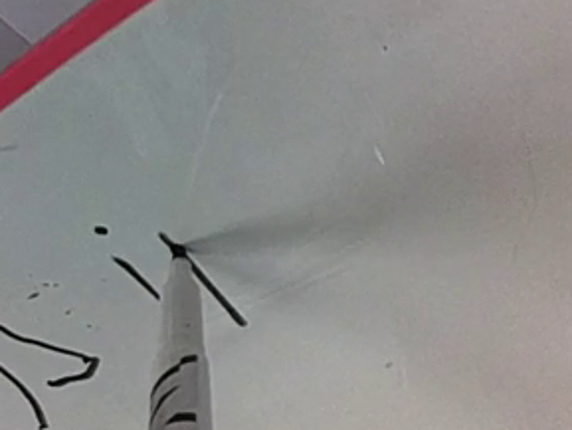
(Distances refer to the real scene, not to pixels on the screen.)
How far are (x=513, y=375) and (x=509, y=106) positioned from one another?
0.279ft

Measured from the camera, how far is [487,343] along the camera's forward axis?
170 millimetres

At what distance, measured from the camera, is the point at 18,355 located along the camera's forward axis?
0.18 metres

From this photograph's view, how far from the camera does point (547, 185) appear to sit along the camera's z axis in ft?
0.46

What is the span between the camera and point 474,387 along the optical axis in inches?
7.16

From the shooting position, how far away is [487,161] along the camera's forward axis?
0.14 m

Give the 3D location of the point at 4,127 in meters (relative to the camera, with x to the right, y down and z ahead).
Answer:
(-0.058, -0.018, 0.132)

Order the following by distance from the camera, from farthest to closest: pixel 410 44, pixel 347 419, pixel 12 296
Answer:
1. pixel 347 419
2. pixel 12 296
3. pixel 410 44

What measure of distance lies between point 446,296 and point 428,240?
0.061ft

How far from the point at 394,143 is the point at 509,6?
0.04 meters

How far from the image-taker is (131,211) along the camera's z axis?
0.14 meters

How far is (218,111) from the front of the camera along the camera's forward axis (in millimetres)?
129

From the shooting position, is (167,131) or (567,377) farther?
(567,377)

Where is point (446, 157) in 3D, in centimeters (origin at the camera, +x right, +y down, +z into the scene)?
(3.2, -1.1, 13.5)

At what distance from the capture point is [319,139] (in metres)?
0.13

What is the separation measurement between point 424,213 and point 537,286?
39 millimetres

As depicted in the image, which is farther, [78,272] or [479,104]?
[78,272]

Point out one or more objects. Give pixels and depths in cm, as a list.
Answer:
- whiteboard [458,102]: 12.7 cm
- black-and-white marker [181,399]: 10.5 cm
